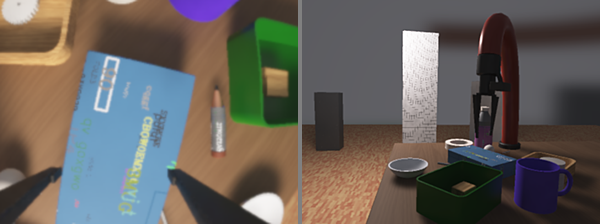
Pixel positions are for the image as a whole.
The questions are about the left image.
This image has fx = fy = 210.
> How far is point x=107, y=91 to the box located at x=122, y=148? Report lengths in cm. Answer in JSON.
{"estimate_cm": 5.4}
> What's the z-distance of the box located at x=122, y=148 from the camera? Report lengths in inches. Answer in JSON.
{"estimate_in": 7.4}
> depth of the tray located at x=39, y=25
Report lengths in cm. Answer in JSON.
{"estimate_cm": 20.9}
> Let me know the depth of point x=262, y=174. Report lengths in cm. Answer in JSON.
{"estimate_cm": 26.4}
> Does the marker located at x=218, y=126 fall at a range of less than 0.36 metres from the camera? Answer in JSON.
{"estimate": true}
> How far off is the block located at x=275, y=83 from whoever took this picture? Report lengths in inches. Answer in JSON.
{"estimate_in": 8.9}
